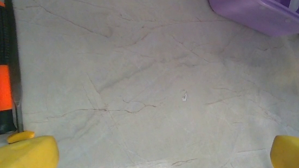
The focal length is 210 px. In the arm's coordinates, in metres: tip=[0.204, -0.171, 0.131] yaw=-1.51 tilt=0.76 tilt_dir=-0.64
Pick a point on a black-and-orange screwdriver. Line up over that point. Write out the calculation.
Black-and-orange screwdriver: pixel (2, 72)
Spot straight below the gripper: (96, 118)
Gap right in the picture ~ -0.070 m
Gap up in the picture ~ 0.038 m
Picture right, in the arm's axes = (cos(yaw), sin(yaw)) = (cos(-1.51), sin(-1.51)) = (0.061, -0.998)
Picture up, in the arm's axes = (-sin(yaw), cos(yaw)) = (0.998, 0.061)
Move = gap right * picture right + gap up * picture up = -0.070 * (0.061, -0.998) + 0.038 * (0.998, 0.061) = (0.034, 0.072) m
Target = tip + move = (0.204, -0.171) + (0.034, 0.072) = (0.238, -0.099) m
Distance to move = sqrt(0.034**2 + 0.072**2) = 0.080 m
Lined up before moving (within 0.02 m)? 0.080 >= 0.02, so no
